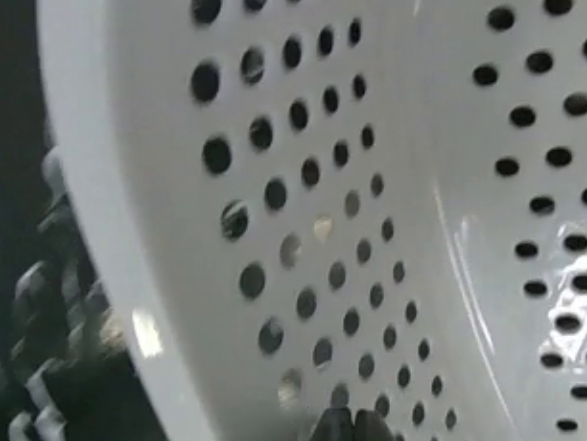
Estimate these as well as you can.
Q1. What's the range from the camera to the point at (474, 428) in centimetres?
A1. 20.2

Q2. Estimate the distance that separates the white basket at (319, 142) and the point at (399, 211). I need it in centimetres.
A2. 3.7

Q3. Tell me: the white basket at (319, 142) or the point at (541, 198), which is nearer the camera?
A3. white basket at (319, 142)

Q4. Report the depth value at the point at (265, 392). I need it in centimetres.
A4. 13.1

Q5. Estimate depth: the point at (478, 94). I need it in centimetres.
A5. 17.7

Q6. Please report the distance between the lens and the point at (399, 211). I need it in centimetres.
A6. 18.2

Q7. depth from camera for the point at (359, 140)
I need it in centimetres.
A7. 16.8

